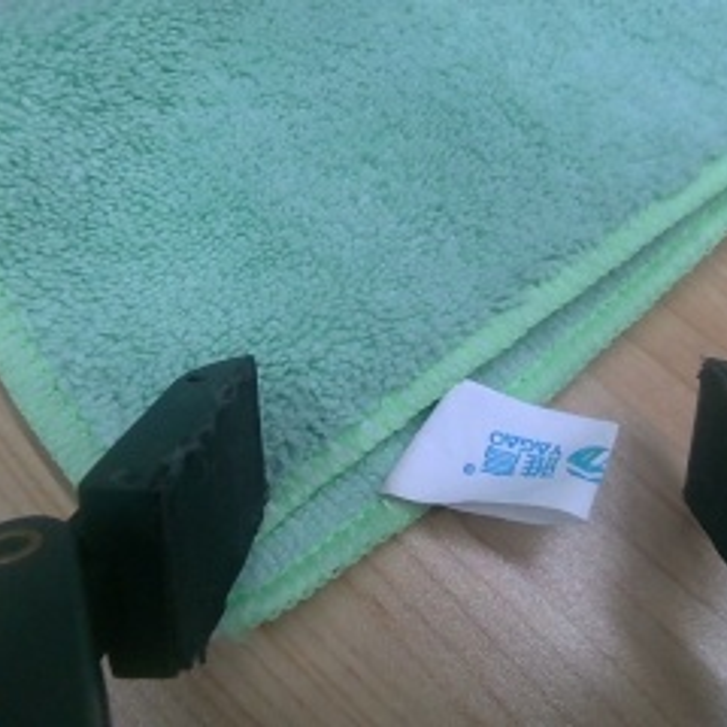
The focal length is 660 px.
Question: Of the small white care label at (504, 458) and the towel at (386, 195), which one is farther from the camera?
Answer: The towel

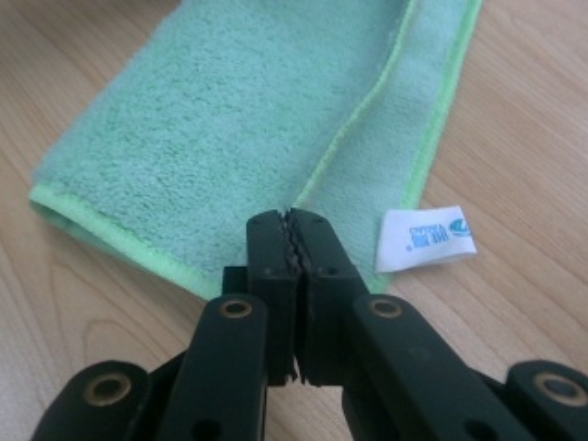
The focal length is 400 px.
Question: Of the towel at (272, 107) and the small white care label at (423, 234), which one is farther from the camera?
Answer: The towel

